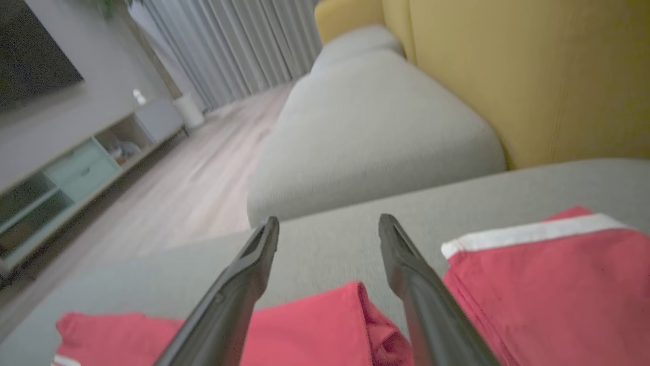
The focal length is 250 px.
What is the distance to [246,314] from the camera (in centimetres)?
7.7

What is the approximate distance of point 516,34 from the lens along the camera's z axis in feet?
1.243

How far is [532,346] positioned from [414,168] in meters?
0.368

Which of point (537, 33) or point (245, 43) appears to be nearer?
point (537, 33)

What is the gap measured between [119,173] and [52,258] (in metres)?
0.749

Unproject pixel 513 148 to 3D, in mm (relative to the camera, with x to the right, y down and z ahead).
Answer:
(350, -102, 459)

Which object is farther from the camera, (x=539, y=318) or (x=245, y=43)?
(x=245, y=43)

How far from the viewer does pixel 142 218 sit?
60.39 inches

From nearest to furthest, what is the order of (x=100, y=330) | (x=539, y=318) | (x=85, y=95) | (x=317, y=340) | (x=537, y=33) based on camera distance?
(x=539, y=318), (x=317, y=340), (x=100, y=330), (x=537, y=33), (x=85, y=95)

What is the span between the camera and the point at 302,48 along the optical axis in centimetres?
311.2

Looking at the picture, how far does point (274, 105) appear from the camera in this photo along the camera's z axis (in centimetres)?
256.4

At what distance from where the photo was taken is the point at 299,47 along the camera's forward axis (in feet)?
10.194

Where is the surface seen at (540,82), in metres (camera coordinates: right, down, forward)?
(0.320, -0.180, 0.360)

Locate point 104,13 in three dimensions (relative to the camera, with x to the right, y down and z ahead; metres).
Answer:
(-2.213, -1.897, 2.351)

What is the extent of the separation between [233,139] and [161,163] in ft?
2.628

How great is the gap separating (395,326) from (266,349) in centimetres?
10.7

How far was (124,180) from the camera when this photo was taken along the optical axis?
2.348 m

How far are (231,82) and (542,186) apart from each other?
3.873 m

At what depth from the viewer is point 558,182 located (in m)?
0.288

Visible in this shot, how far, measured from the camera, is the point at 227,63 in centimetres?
328.4

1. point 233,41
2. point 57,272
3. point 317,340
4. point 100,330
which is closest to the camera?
point 317,340

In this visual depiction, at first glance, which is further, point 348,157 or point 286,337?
point 348,157

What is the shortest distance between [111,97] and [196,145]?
934 mm
